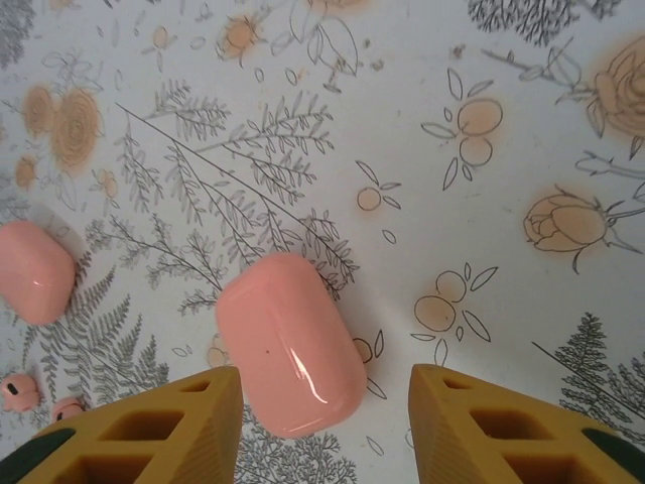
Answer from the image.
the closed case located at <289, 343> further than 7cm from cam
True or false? true
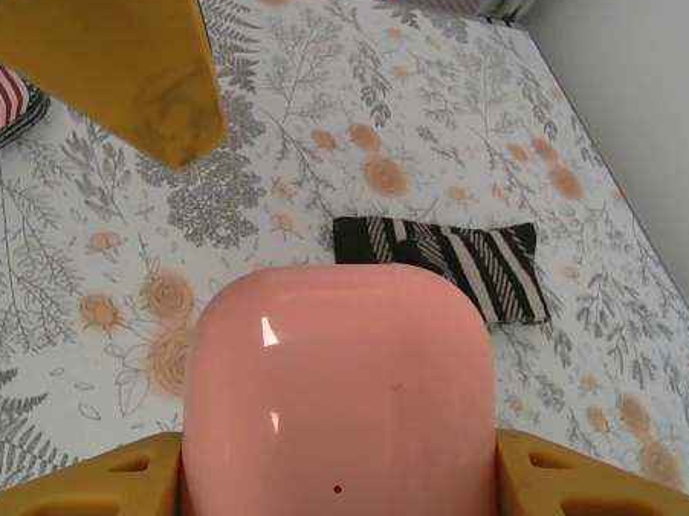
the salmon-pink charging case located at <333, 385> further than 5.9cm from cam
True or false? true
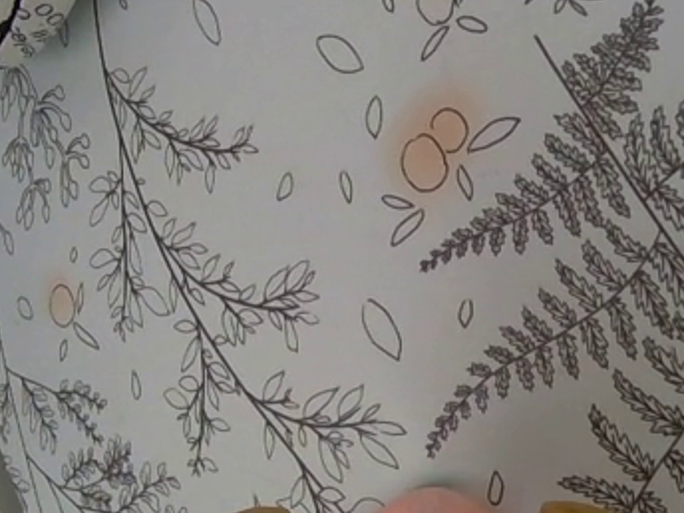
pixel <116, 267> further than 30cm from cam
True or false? false
